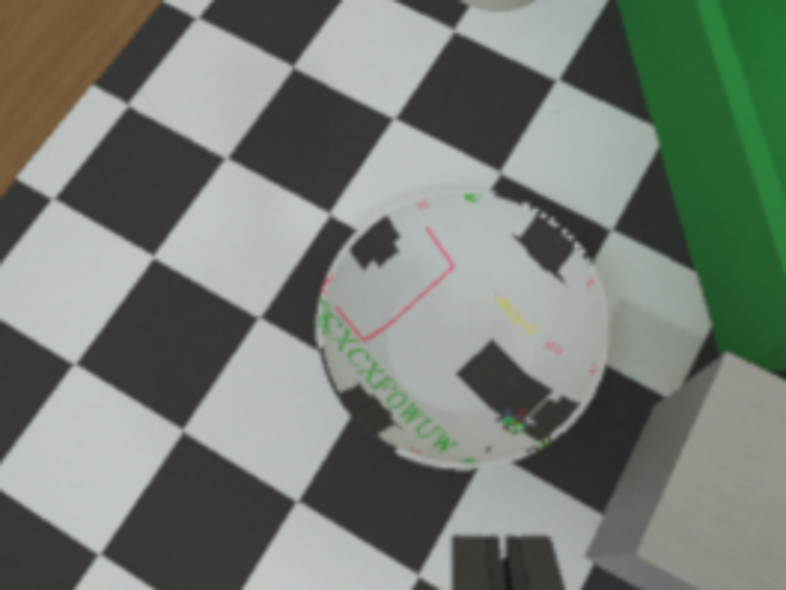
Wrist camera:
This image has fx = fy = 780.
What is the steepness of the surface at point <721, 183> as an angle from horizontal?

90 degrees

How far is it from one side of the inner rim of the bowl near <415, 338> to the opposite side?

0.094 m

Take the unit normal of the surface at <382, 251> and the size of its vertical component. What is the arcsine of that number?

43 degrees

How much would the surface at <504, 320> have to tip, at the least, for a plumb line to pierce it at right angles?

0 degrees

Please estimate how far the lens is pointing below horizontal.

70 degrees

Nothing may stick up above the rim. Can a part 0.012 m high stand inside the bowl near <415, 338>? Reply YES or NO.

YES

